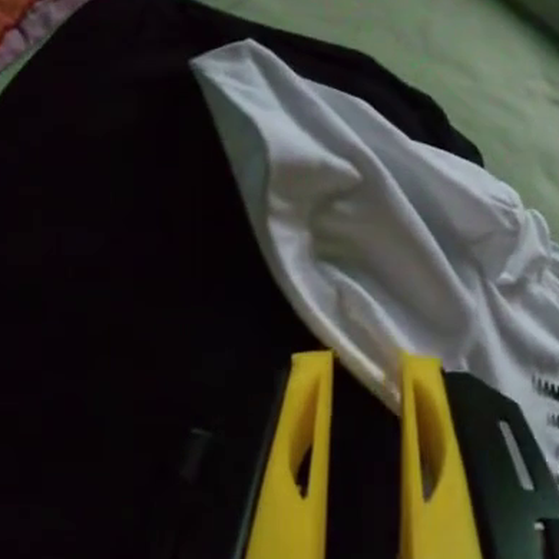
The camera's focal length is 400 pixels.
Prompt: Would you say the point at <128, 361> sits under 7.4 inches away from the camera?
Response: yes

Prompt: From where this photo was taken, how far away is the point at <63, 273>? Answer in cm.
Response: Looks like 14.8 centimeters.

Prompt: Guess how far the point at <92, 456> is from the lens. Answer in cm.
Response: 13.3 centimeters from the camera.

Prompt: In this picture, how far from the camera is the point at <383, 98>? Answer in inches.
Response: It's 9.7 inches away.

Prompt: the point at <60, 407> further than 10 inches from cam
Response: no

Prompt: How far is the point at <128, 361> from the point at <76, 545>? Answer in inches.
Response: Roughly 2.8 inches.

